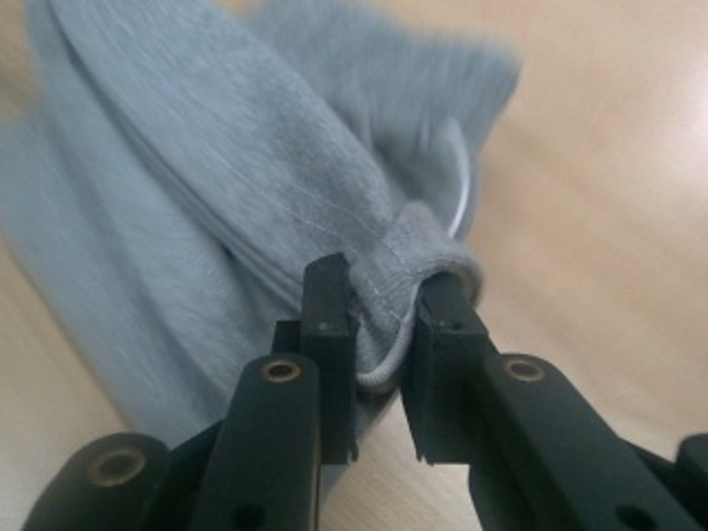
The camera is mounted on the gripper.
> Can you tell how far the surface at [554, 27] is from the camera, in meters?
Approximately 0.288 meters.
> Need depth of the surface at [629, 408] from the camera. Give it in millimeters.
Approximately 195 millimeters.
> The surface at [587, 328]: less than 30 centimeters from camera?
Yes.
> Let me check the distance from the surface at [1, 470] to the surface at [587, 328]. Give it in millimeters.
Approximately 240 millimeters.
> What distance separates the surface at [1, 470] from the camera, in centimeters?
Approximately 17.5 centimeters.
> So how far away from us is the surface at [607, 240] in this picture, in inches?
Approximately 8.9 inches.
